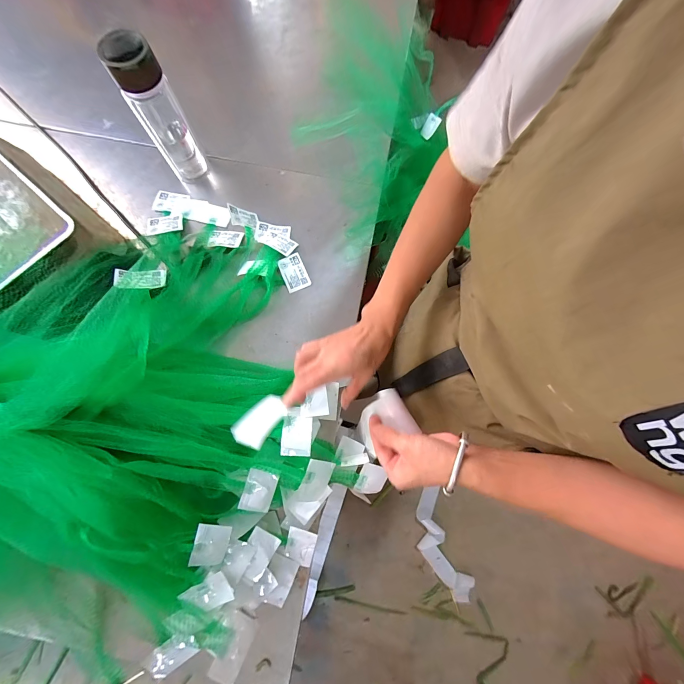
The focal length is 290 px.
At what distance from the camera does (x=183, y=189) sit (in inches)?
21.80

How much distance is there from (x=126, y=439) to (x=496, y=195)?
46.8 centimetres

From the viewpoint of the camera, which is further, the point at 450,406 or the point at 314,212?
the point at 314,212

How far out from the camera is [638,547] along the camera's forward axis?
0.773 ft

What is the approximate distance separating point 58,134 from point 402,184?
691 millimetres

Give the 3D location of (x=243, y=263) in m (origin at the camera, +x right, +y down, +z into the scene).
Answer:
(-0.172, -0.138, 0.504)

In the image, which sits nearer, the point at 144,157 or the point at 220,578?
the point at 220,578

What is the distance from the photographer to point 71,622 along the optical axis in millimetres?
381

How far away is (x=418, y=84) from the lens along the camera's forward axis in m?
0.63

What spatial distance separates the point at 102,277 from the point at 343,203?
408 mm

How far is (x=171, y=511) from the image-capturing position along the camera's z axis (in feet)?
1.16

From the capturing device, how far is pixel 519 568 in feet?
3.64

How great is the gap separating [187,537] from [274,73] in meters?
0.85

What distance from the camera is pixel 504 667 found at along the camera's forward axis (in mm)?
1027

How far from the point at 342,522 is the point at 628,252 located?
1239mm

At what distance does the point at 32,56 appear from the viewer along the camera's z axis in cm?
58.2

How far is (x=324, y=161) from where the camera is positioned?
0.54m

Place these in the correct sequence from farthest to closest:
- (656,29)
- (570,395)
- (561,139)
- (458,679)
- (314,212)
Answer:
(458,679) → (314,212) → (570,395) → (561,139) → (656,29)

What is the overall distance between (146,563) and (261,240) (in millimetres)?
480

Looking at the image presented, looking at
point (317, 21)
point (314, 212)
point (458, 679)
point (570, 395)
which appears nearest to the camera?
point (570, 395)

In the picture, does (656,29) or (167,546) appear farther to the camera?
(167,546)

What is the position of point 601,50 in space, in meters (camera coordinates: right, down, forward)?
(0.142, -0.159, 0.158)

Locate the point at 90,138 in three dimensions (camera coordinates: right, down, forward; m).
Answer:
(-0.495, -0.400, 0.569)
